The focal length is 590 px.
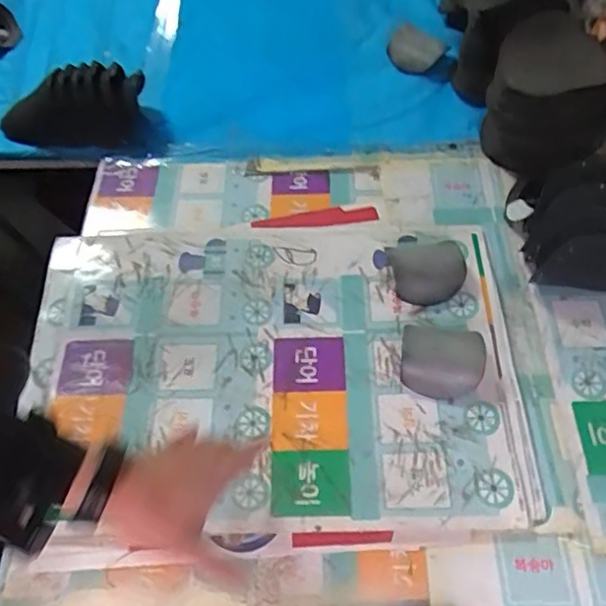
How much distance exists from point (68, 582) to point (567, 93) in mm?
815

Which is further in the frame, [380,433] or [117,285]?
[117,285]

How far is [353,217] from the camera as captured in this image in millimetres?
851

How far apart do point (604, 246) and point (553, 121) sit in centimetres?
20.0

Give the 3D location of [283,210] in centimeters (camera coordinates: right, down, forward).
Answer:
(-2.8, -13.6, 87.2)

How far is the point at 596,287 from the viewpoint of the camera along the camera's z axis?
2.487 ft

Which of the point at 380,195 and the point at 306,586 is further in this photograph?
the point at 380,195

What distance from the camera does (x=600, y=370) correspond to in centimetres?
71.3

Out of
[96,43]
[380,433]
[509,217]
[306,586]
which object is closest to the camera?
[306,586]

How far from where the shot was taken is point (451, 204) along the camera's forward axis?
34.27 inches

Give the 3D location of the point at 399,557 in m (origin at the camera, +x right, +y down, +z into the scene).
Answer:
(0.099, 0.261, 0.610)

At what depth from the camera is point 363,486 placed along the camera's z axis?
2.093ft

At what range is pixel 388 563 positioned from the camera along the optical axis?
1.995ft

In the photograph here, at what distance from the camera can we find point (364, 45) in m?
1.113

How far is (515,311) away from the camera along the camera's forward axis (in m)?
0.764

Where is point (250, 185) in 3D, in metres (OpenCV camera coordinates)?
(-0.080, -0.178, 0.902)

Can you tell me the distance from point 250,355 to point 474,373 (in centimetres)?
26.6

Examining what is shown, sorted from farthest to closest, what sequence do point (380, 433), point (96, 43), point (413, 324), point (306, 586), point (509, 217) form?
point (96, 43)
point (509, 217)
point (413, 324)
point (380, 433)
point (306, 586)

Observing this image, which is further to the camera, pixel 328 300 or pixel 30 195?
pixel 30 195

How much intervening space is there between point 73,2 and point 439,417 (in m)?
1.140

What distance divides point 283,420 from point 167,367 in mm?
161

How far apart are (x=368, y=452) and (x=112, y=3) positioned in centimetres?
102.1

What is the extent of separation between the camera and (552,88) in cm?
75.4
